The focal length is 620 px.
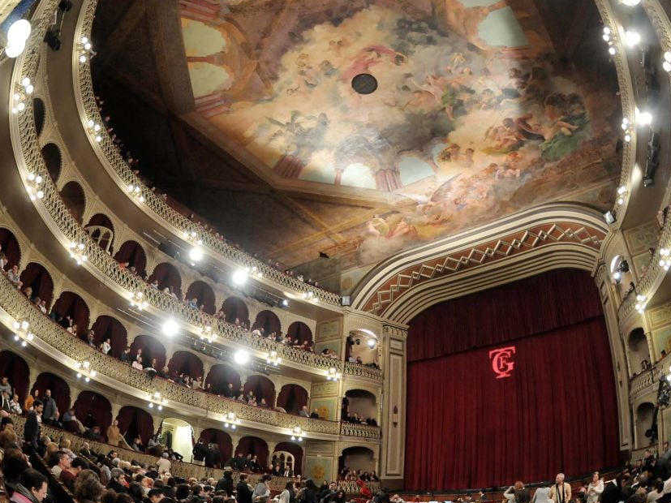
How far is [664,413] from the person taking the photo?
14.6 m

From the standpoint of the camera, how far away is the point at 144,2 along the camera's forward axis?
1504 cm

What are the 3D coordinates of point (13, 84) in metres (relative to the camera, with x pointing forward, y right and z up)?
(10.91, -5.66, 2.93)

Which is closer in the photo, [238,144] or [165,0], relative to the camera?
[165,0]

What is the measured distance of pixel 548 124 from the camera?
58.5ft

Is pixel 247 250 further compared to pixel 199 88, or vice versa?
pixel 247 250

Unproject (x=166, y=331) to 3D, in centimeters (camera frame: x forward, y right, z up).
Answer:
(1851, -500, -237)

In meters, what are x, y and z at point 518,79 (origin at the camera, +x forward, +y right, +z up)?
(16.85, 4.94, 4.67)

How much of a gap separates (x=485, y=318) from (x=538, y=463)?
5.34m

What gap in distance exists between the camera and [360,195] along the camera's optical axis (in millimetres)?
21188

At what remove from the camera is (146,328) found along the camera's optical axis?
19193mm

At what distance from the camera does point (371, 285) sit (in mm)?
23283

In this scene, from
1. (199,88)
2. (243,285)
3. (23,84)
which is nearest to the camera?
(23,84)

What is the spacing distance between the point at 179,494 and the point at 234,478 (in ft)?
32.0

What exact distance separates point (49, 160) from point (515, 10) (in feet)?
39.6

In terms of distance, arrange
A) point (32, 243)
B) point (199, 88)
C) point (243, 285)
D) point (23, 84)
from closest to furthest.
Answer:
point (23, 84), point (32, 243), point (199, 88), point (243, 285)

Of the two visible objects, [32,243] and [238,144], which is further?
[238,144]

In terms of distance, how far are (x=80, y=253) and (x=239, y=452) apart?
29.5 feet

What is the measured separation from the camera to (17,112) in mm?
11387

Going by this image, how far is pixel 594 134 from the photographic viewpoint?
17616mm

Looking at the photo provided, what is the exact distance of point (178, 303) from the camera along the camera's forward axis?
18845 mm

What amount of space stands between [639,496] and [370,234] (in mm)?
15330

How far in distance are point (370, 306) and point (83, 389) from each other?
1082 cm
